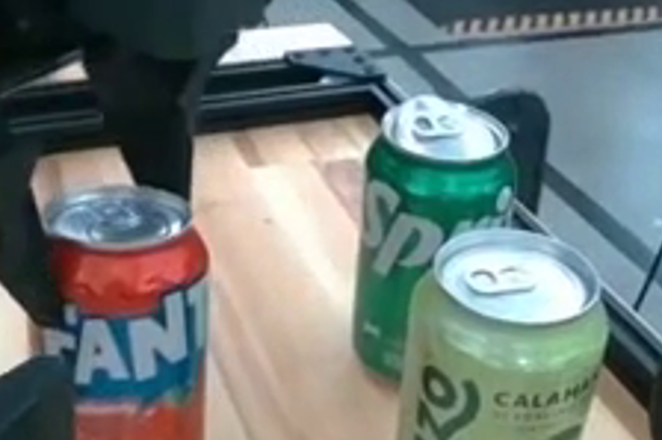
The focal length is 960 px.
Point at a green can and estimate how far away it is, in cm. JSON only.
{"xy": [506, 311], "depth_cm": 30.1}
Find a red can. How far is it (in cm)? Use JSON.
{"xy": [131, 249], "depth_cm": 32.5}
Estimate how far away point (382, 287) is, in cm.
42.1
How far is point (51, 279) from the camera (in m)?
0.323
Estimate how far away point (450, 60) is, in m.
2.905
